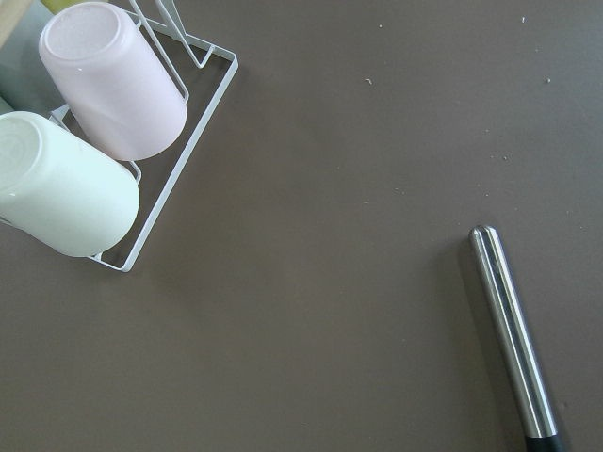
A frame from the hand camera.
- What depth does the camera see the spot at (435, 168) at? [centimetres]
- The depth is 40.6 centimetres.
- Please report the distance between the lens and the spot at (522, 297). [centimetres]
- Looks like 37.8 centimetres.
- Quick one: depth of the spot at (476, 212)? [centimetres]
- The depth is 39.6 centimetres.
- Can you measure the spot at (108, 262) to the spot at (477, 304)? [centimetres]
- Approximately 32.2 centimetres.
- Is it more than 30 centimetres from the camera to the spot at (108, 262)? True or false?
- True
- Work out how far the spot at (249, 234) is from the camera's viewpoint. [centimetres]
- Approximately 39.2 centimetres.
